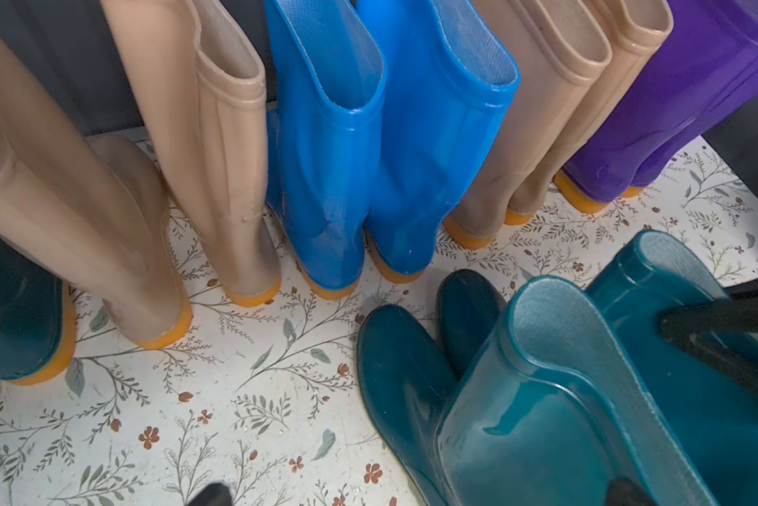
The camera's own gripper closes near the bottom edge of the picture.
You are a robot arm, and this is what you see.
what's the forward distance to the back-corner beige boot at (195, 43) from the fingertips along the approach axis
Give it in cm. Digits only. 19.1
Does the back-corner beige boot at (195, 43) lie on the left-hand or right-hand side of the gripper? left
